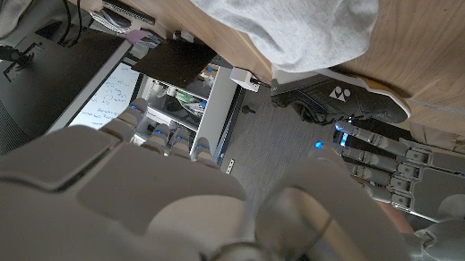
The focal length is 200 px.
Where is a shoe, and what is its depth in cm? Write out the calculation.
Position in the image: (331, 96)
Endpoints: (271, 97), (399, 96)
Span in pixels = sqrt((399 - 271)^2 + (97 - 96)^2) = 128 px
True span ≈ 25.3 cm
Depth = focal length * true span / span in pixels = 200 * 25.3 / 128 = 39.5 cm
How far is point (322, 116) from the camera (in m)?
0.404
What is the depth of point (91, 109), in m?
1.810
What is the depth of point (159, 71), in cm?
73.7
